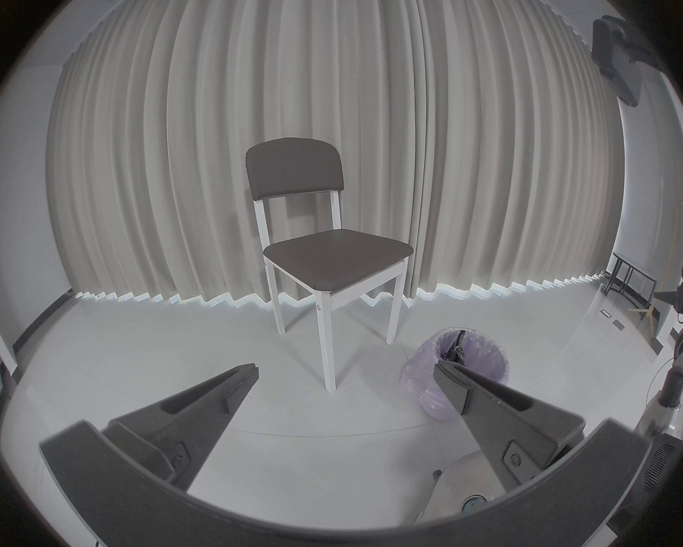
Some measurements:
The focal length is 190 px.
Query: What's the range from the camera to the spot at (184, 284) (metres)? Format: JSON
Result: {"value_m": 0.981}
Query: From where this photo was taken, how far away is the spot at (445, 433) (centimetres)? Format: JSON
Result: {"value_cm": 43.7}
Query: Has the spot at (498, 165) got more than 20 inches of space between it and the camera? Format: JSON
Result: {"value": true}
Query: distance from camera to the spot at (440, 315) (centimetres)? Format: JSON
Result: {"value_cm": 95.5}
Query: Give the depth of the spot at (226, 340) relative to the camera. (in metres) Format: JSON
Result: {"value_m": 0.809}
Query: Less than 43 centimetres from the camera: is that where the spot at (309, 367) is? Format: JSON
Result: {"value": false}
